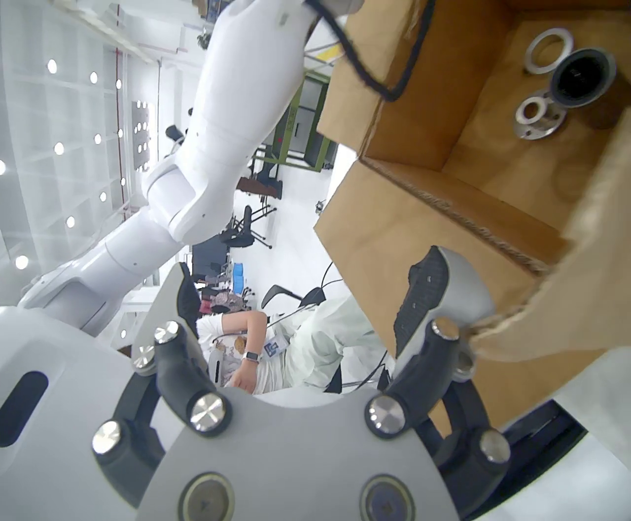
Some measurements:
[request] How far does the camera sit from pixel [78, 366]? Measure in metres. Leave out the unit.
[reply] 0.232
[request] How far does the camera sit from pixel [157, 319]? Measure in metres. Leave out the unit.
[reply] 0.087
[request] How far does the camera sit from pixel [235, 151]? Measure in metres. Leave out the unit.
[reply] 0.256
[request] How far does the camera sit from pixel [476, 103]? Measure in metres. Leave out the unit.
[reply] 0.310
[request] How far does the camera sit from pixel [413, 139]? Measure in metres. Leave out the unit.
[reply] 0.317
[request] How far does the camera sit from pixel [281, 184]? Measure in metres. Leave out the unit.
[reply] 3.214
